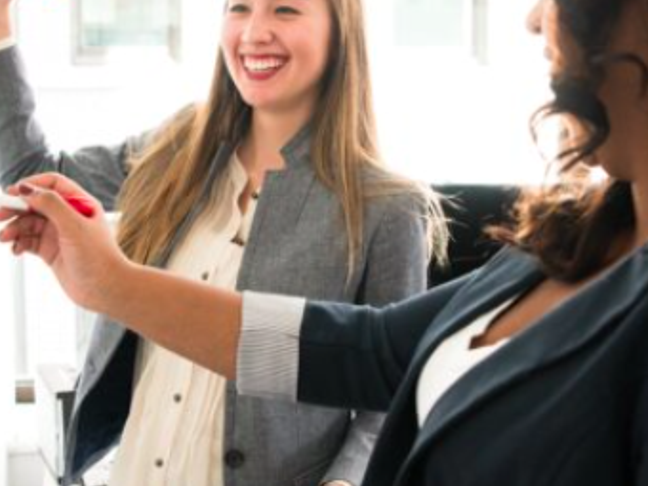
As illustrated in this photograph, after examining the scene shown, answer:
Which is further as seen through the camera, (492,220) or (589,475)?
(492,220)

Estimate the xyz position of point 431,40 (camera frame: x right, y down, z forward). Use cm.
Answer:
(30, -56, 285)

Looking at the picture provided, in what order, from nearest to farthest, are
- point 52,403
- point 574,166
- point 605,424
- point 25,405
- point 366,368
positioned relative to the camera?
point 605,424, point 574,166, point 366,368, point 52,403, point 25,405

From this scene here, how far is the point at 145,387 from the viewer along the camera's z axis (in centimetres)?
149

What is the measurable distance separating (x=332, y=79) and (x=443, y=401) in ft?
2.87

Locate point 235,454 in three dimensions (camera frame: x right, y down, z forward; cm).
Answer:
(-12, 28, 136)

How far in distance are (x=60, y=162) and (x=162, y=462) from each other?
1.87ft

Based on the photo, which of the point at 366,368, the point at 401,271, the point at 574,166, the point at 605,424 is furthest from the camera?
the point at 401,271

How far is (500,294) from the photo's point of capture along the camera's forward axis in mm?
873

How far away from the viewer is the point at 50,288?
2694 mm

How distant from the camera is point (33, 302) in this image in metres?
2.71

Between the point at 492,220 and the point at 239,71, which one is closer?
the point at 239,71

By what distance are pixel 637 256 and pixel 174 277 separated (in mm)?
535

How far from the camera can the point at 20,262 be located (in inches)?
105

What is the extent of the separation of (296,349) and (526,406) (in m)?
0.41

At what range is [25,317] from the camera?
271 centimetres

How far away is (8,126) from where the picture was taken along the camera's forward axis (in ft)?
5.24

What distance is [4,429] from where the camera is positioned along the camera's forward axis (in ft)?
7.88

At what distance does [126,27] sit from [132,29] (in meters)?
0.02

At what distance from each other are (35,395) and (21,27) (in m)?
0.91

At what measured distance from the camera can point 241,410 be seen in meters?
1.37

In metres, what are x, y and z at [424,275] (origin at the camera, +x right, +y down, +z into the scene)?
(0.14, 0.05, 1.47)
